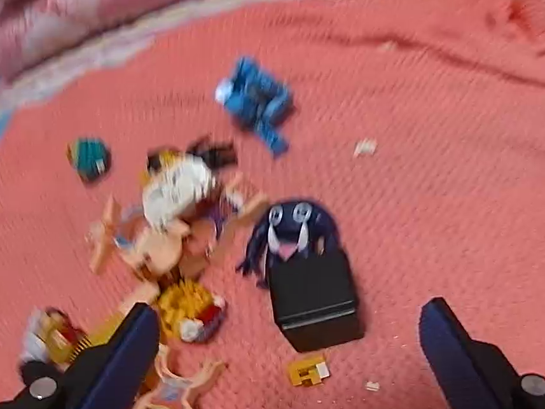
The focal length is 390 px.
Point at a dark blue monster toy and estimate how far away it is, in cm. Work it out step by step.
Pixel: (303, 223)
Edge pixels: (243, 260), (329, 214)
Span in pixels = √((329 − 243)² + (260 − 214)²) = 98 px
True span ≈ 7.0 cm
Distance = focal length × true span ÷ span in pixels = 390 × 7.0 ÷ 98 = 27.9 cm
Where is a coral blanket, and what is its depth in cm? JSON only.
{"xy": [529, 186], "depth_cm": 25.6}
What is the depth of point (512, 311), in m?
0.216
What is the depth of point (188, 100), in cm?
39.3
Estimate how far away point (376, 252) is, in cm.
26.2
